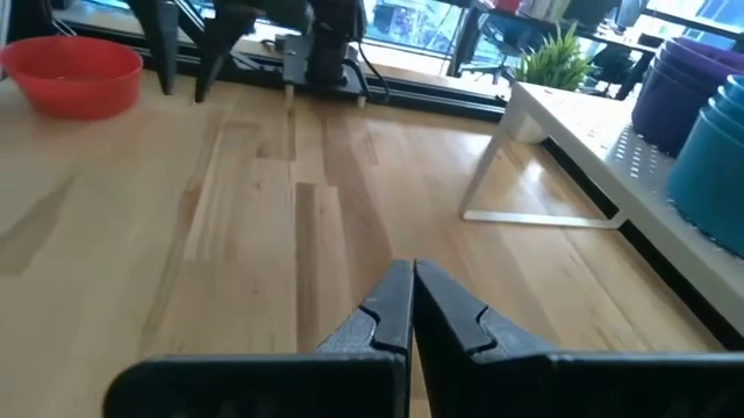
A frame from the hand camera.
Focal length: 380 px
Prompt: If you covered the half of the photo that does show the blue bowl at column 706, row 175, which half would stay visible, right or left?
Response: Left

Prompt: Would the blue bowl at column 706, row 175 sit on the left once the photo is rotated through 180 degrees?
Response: Yes

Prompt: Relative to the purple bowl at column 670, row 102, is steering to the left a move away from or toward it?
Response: Away from

